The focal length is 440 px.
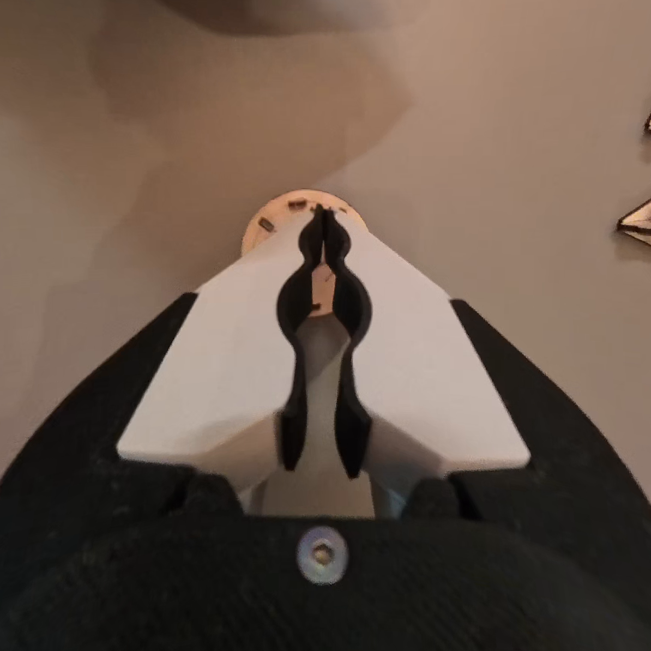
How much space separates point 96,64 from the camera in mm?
146

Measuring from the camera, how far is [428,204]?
6.75 inches

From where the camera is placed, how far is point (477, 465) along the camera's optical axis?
68 mm

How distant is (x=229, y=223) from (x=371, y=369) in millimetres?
113

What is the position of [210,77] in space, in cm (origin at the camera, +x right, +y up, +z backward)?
(-4.3, 9.2, -14.9)

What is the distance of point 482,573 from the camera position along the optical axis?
5.4 cm

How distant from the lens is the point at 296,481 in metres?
0.22

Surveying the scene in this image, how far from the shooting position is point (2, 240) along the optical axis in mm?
170

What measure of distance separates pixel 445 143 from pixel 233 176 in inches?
3.30

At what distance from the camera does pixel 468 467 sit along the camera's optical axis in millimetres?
68

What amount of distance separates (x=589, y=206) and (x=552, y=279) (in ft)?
0.11

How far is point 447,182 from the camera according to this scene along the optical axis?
0.17 meters

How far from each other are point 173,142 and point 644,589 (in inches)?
6.73

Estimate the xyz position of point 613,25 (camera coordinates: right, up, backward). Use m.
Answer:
(0.108, 0.112, -0.147)

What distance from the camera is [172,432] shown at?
2.79 inches

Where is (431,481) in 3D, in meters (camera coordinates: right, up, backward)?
(0.015, -0.021, -0.065)
